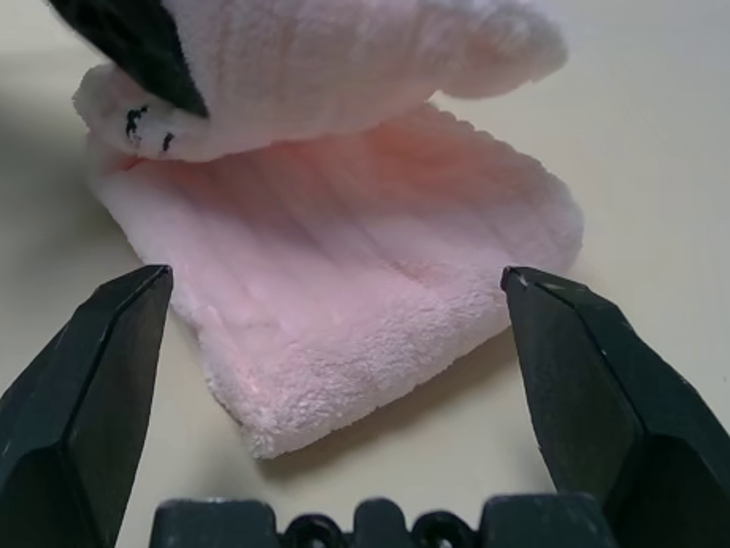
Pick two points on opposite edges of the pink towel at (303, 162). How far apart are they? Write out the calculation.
Physical size ≈ 12.6 cm
Opposite edges: (142, 258), (548, 19)
Size in pixels = √((548 - 142)² + (258 - 19)²) = 471 px
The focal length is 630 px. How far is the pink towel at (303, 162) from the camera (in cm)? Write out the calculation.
Depth = focal length × physical size / size in pixels = 630 × 12.6 / 471 = 16.9 cm
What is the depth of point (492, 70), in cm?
15.3
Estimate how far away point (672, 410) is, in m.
0.079
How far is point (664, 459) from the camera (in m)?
0.077
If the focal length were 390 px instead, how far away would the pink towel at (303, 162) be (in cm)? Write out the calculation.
Depth = focal length × physical size / size in pixels = 390 × 12.6 / 471 = 10.4 cm
